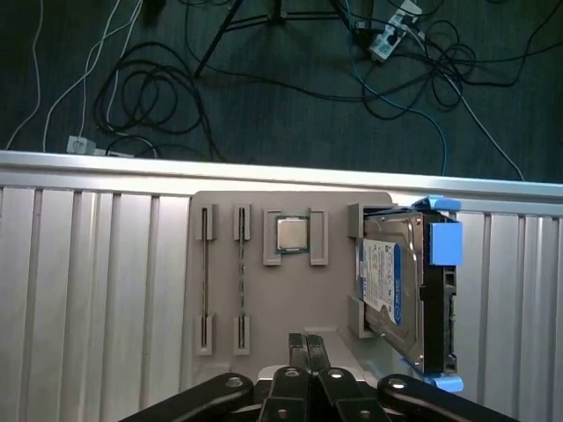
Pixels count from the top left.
Which is nearest the camera out of the floor seen at 264,125 and the processor chip seen at 291,235?
[A] the processor chip
[B] the floor
[A] the processor chip
Which is nearest the camera out of the disk seen at 401,282 and the grey holder tray seen at 291,298?
[A] the grey holder tray
[B] the disk
[B] the disk
Which is nearest the camera out of the point at 69,140 and the point at 37,337?
[A] the point at 69,140
[B] the point at 37,337
[B] the point at 37,337
Which is nearest the camera out of the point at 87,405 and the point at 416,71?
[A] the point at 87,405
[B] the point at 416,71
[A] the point at 87,405
How far back from the lens is the point at 275,277?
[A] 0.172 metres
[B] 0.359 metres
[B] 0.359 metres
